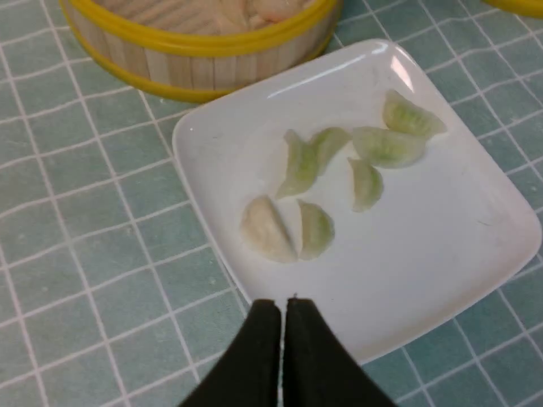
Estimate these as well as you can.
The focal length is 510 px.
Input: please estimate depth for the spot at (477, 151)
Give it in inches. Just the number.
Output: 17.0
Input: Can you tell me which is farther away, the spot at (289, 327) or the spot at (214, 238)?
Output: spot at (214, 238)
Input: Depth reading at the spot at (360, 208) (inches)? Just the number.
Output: 16.1
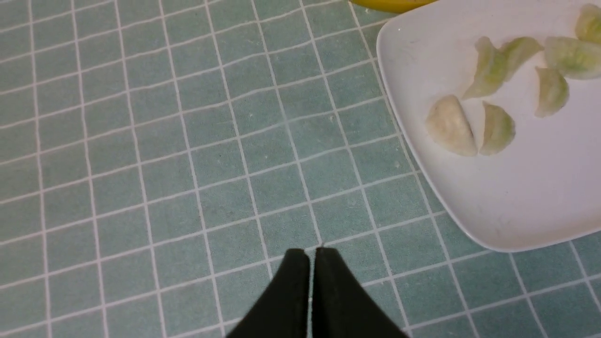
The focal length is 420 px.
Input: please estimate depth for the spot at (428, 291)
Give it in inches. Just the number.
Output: 13.3
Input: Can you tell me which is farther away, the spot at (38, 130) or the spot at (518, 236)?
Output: spot at (38, 130)
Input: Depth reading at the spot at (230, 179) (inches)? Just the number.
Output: 15.1
